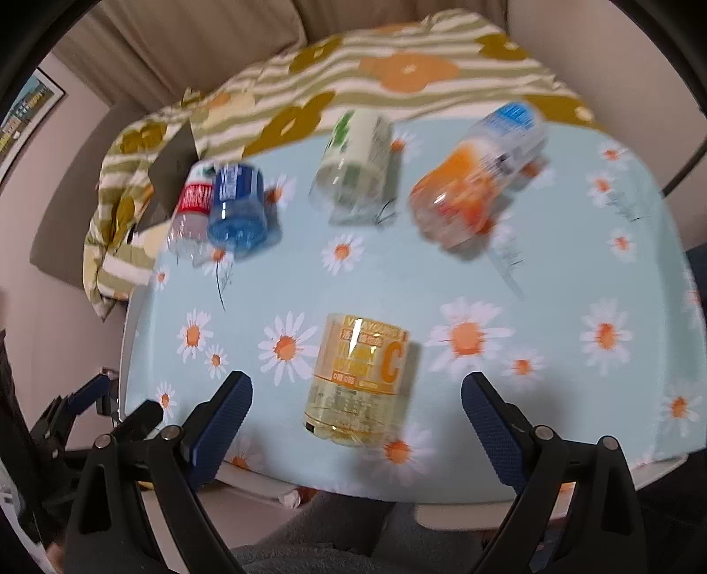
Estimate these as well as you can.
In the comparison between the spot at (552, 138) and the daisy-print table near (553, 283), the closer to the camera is the daisy-print table near (553, 283).
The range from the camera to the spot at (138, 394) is 27 centimetres.
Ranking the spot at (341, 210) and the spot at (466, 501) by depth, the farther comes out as the spot at (341, 210).
